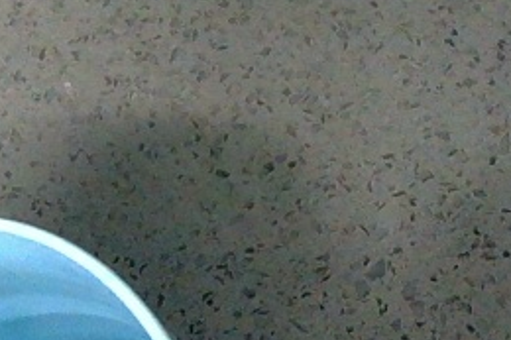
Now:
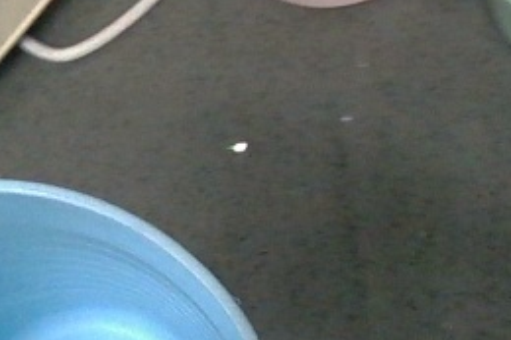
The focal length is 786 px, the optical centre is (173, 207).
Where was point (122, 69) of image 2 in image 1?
out of view
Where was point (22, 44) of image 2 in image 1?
out of view
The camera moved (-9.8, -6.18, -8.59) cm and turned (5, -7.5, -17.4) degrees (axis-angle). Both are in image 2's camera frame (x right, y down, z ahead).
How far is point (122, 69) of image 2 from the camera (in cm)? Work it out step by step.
Match in image 1: out of view, so can't triangulate
Depth ≈ 40.2 cm
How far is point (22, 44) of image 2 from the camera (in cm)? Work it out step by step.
Match in image 1: out of view, so can't triangulate
Depth ≈ 42.0 cm
